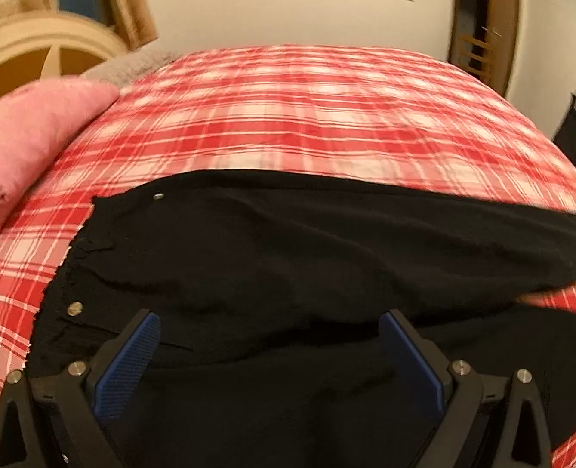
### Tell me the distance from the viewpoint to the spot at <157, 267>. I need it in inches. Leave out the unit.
8.5

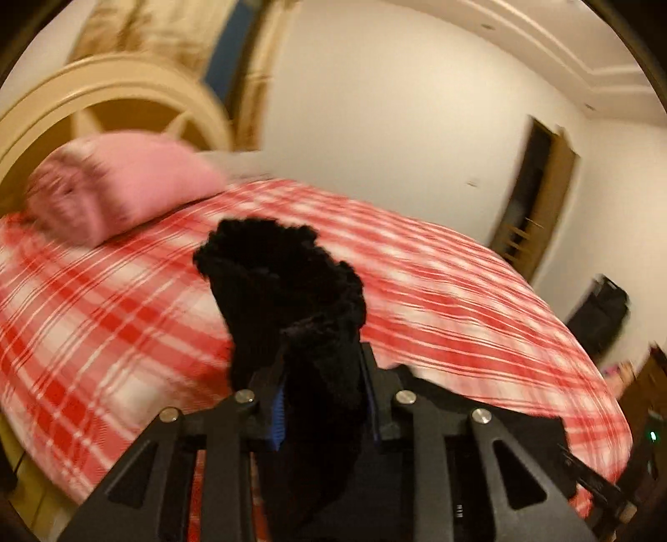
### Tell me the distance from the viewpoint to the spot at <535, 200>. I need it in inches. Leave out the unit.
79.3

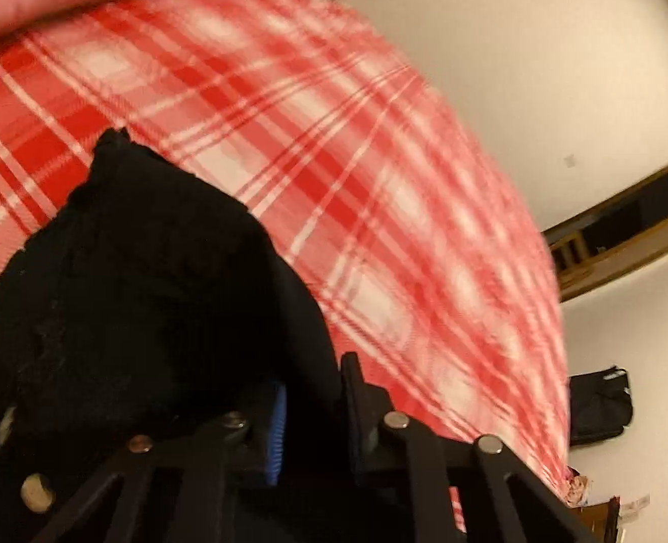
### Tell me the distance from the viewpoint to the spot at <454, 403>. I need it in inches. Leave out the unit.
10.8

